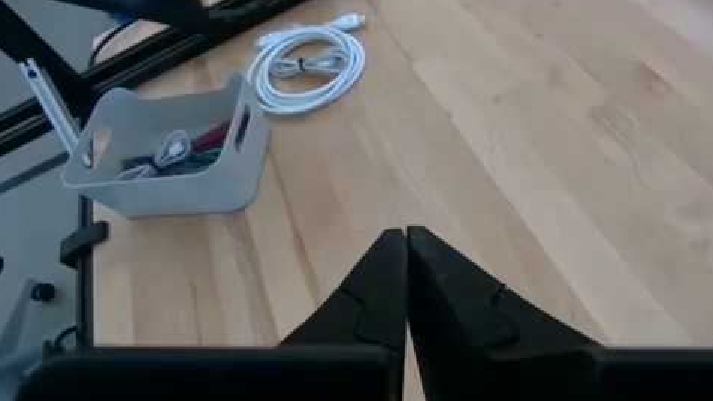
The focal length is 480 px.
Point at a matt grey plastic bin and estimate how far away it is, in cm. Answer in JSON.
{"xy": [214, 190], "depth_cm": 47.9}
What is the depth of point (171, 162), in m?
0.529
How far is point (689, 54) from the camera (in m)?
0.456
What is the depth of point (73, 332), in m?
0.487
